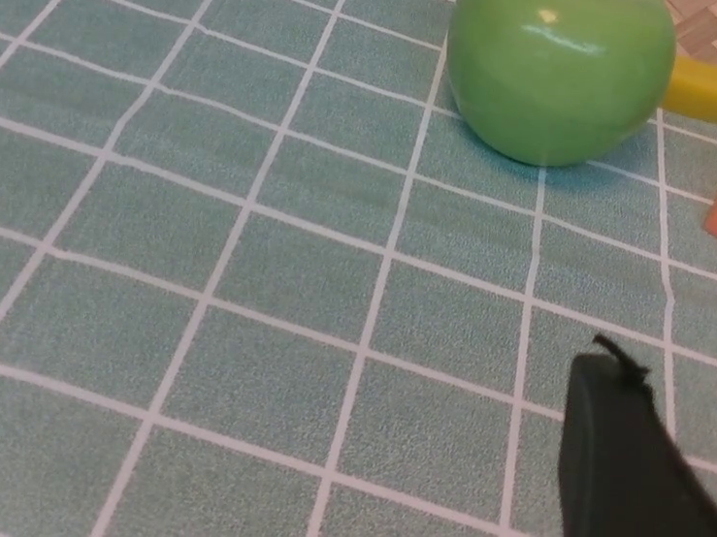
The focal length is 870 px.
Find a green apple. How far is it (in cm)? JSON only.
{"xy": [562, 31], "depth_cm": 28.4}
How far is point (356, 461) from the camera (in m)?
0.231
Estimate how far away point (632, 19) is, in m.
0.288
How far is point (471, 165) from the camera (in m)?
0.321
